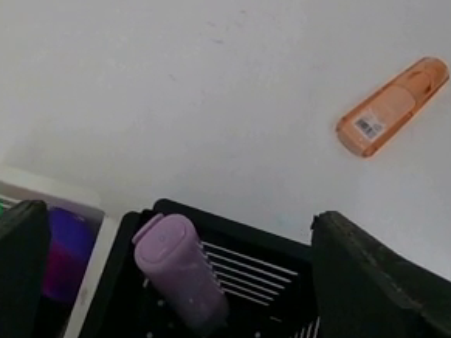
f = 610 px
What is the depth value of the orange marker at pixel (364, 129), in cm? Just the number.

34.6

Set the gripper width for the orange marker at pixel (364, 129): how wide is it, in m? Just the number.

0.025

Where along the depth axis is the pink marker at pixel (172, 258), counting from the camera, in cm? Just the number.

20.6

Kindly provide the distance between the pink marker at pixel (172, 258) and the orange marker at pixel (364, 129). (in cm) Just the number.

18.0

